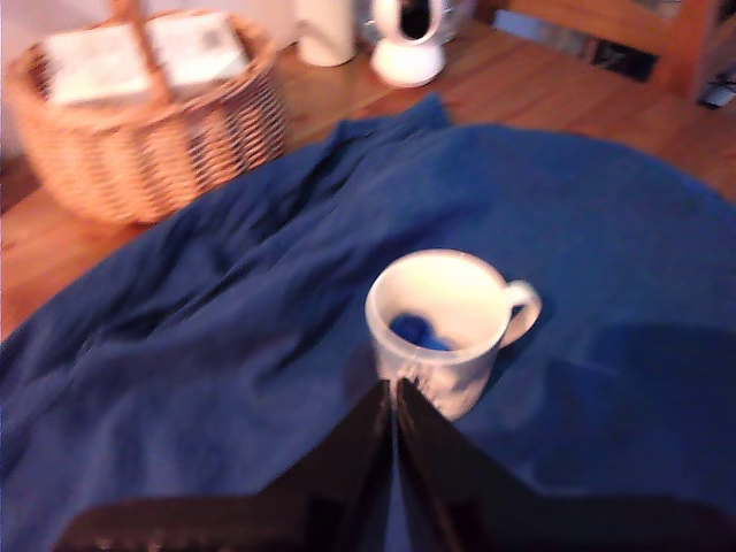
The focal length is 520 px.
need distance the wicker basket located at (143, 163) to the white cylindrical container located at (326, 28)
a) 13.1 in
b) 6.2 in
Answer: a)
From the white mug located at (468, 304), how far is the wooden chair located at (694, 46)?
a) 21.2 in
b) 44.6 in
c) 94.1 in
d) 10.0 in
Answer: a)
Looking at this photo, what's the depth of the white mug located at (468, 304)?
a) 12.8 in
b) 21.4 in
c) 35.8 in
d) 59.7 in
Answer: a)
